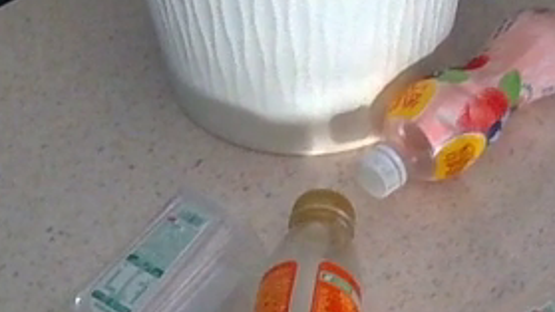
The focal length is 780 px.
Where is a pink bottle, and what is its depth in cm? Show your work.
Location: (444, 120)
Opposite edges: (439, 73), (494, 138)
Span in the image = sqrt((494 - 439)^2 + (138 - 73)^2) = 85 px
True span ≈ 5.8 cm
Distance = focal length * true span / span in the image = 780 * 5.8 / 85 = 53.2 cm
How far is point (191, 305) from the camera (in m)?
0.413
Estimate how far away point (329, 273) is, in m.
0.415
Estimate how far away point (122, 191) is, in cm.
53.0
